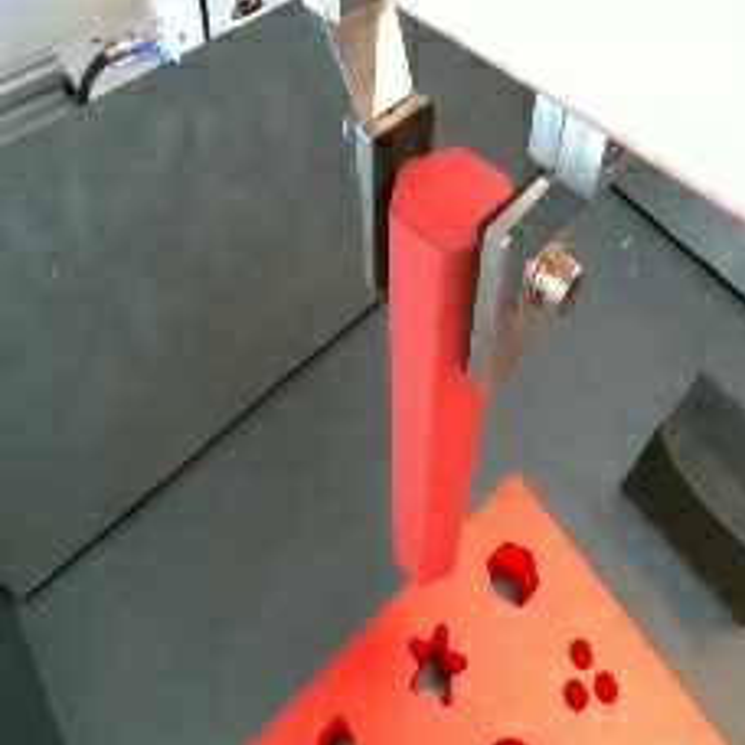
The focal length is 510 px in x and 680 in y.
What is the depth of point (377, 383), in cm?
46.3
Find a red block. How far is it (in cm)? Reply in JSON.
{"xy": [439, 200], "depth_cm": 13.1}
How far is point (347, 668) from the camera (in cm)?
31.8
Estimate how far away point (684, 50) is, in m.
0.065
